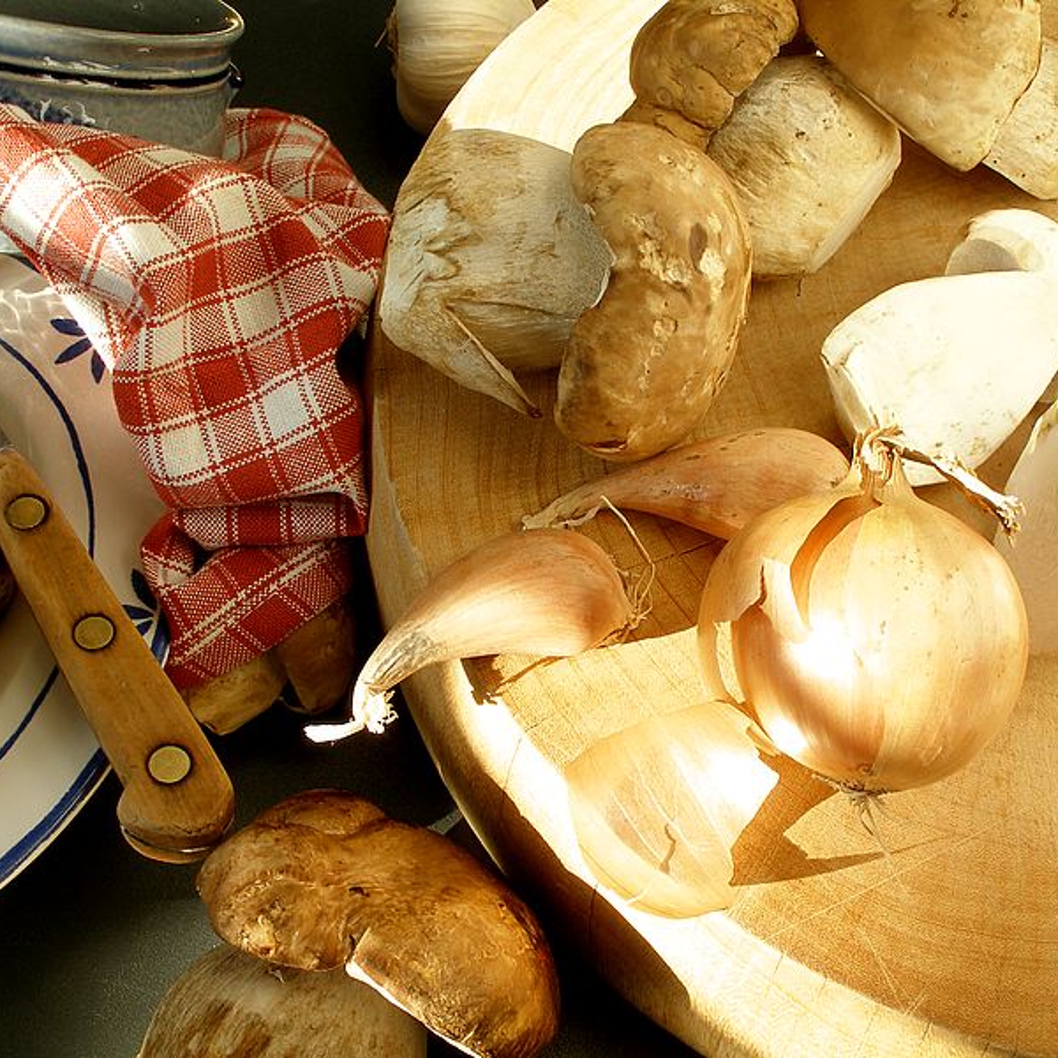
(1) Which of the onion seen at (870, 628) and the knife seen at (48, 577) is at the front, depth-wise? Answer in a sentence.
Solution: Between the onion seen at (870, 628) and the knife seen at (48, 577), the one that comes first in depth is the onion.
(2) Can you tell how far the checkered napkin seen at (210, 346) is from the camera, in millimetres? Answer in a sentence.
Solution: The checkered napkin seen at (210, 346) is at a depth of 546 millimetres.
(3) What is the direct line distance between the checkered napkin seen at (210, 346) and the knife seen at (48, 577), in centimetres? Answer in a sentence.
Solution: The Euclidean distance from the checkered napkin seen at (210, 346) to the knife seen at (48, 577) measures 7.5 centimetres.
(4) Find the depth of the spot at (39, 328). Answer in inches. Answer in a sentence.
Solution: In camera coordinates, the spot at (39, 328) has a depth of 22.9 inches.
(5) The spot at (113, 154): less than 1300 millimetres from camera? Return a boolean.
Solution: true
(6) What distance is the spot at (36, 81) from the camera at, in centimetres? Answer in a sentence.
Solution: The spot at (36, 81) has a depth from the camera of 56.2 centimetres.
